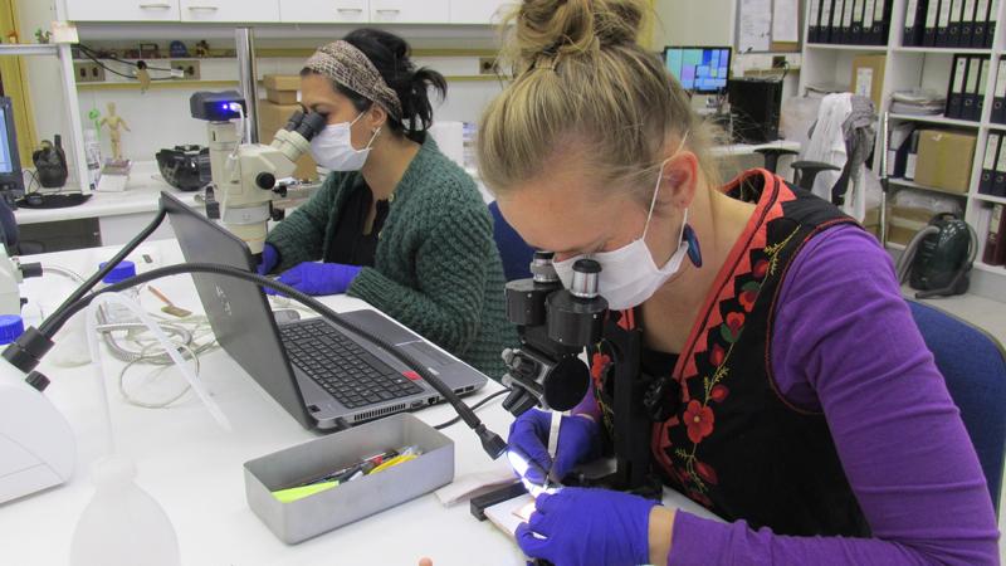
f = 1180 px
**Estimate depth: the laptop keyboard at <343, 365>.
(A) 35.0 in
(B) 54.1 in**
B

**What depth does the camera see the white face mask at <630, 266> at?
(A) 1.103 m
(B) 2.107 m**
A

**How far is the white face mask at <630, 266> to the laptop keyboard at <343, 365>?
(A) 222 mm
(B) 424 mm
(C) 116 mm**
B

